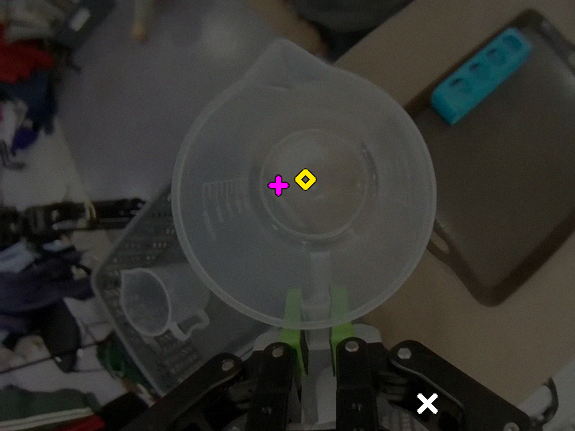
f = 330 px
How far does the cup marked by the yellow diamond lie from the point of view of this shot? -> around 17.8 centimetres
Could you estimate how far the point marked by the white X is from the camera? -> around 8.7 centimetres
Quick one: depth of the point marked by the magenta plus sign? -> around 18.0 centimetres
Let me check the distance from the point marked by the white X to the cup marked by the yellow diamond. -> around 12.8 centimetres
